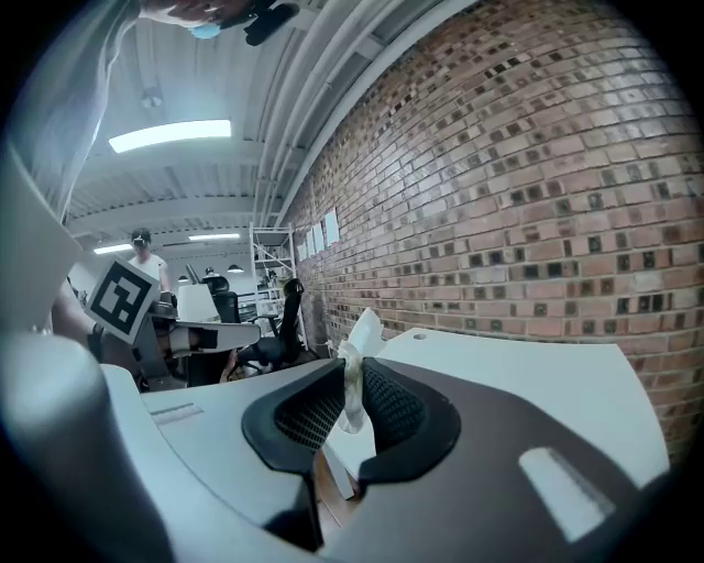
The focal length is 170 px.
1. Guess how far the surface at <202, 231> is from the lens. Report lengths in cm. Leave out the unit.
313
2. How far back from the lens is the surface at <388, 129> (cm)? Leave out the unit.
75
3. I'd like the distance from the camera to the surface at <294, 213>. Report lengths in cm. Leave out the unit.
236
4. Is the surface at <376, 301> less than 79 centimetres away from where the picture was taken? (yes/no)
No
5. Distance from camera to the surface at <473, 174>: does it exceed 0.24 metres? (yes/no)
Yes
